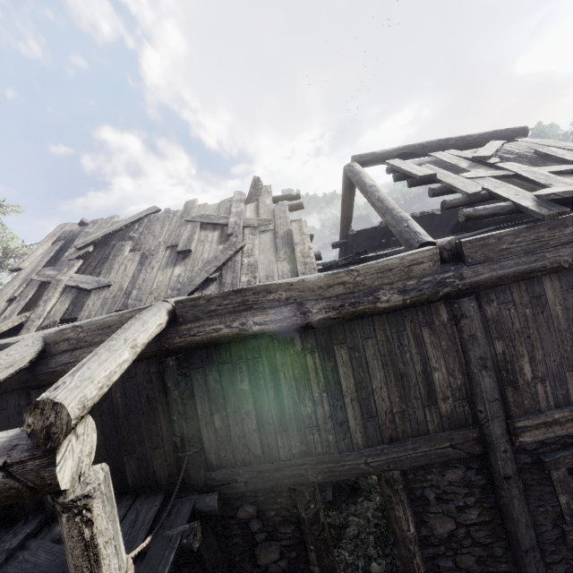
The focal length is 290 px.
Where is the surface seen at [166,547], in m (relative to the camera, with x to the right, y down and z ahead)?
(-1.59, 3.45, 3.79)

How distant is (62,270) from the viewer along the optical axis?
23.0 feet

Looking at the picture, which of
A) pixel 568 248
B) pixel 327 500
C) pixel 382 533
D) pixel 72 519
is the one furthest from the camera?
pixel 327 500

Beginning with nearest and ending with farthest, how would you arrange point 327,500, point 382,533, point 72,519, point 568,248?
point 72,519 < point 568,248 < point 382,533 < point 327,500

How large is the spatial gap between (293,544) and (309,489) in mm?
1002

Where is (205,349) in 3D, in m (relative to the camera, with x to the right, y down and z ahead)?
(-1.33, 1.03, 4.69)

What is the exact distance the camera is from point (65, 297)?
6.38 metres

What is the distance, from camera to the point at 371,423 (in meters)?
4.62

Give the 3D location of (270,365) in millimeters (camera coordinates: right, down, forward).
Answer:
(-257, 1297, 4691)

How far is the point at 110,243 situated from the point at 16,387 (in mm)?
4164

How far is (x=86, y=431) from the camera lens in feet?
9.27

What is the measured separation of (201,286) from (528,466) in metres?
6.39

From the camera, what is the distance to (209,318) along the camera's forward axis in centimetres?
465

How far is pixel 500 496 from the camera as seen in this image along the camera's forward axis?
4457mm

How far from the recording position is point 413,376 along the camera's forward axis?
4.57 metres

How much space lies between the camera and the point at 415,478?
459 cm

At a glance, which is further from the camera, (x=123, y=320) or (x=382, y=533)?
(x=382, y=533)

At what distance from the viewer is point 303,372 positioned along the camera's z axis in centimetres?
467

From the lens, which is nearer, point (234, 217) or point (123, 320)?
point (123, 320)

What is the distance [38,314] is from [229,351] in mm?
4523

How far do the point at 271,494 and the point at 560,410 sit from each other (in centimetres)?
472

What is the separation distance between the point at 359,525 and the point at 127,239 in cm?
962

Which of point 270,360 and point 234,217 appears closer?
point 270,360
